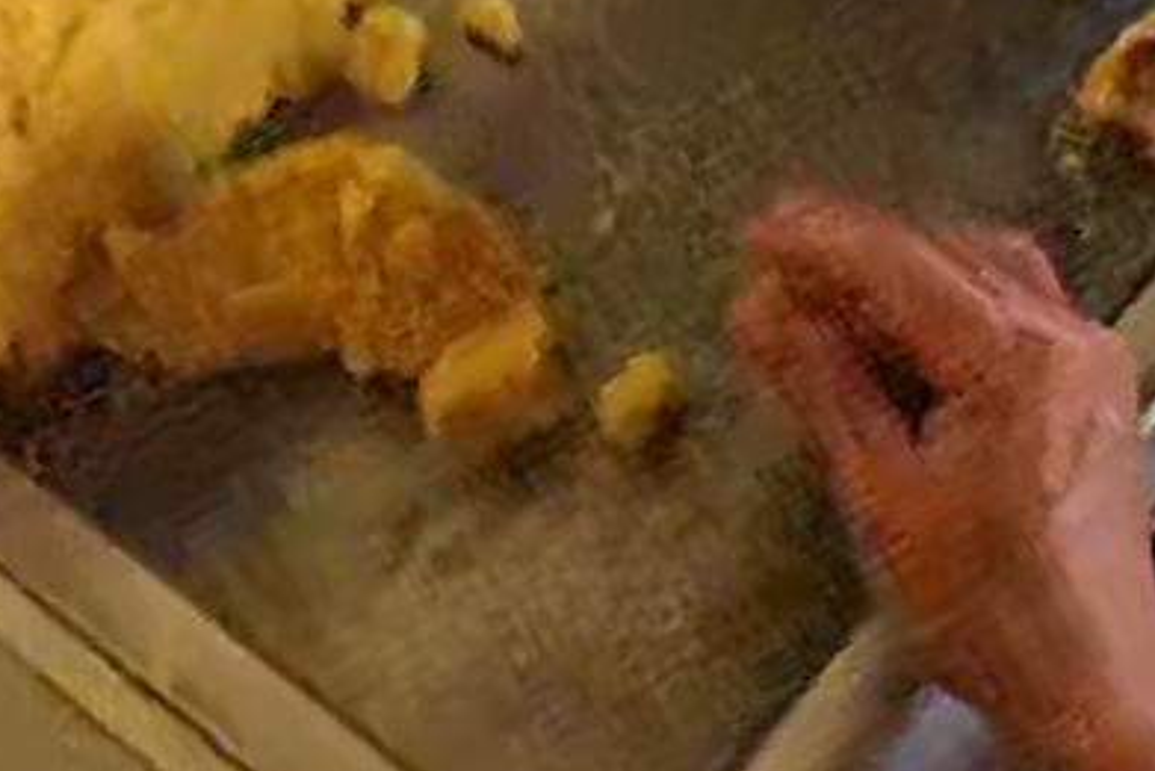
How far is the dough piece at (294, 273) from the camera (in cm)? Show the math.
Endpoints: (87, 290), (568, 401)
Real size ≈ 13.5 cm
Size in pixels = √((568 - 87)² + (401 - 290)²) = 494 px
Focal length ≈ 1950 px
Distance from the camera = focal length × real size / size in pixels = 1950 × 13.5 / 494 = 53.3 cm
